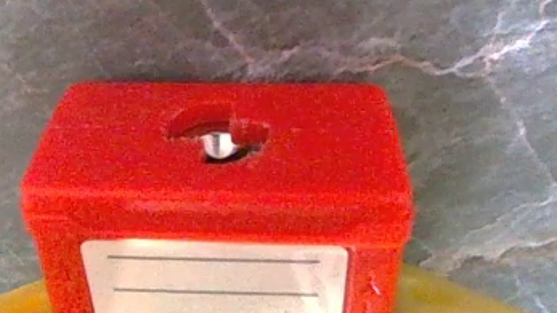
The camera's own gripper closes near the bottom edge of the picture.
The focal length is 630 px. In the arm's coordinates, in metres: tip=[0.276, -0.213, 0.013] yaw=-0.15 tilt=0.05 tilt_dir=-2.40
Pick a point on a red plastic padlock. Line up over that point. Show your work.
Red plastic padlock: pixel (219, 211)
Spot straight below the gripper: (231, 301)
Error right in the image ≈ 0.000 m
Error up in the image ≈ 0.034 m
Image right, in the arm's axes = (cos(yaw), sin(yaw)) = (cos(-0.15), sin(-0.15)) = (0.989, -0.149)
Image up, in the arm's axes = (-sin(yaw), cos(yaw)) = (0.149, 0.989)
Move = error right × image right + error up × image up = 0.000 × (0.989, -0.149) + 0.034 × (0.149, 0.989) = (0.005, 0.034) m
Target = tip + move = (0.276, -0.213) + (0.005, 0.034) = (0.281, -0.179) m
Length of the move = √(0.005² + 0.034²) = 0.034 m
Lined up before the move (within 0.02 m)? 0.034 ≥ 0.02, so no
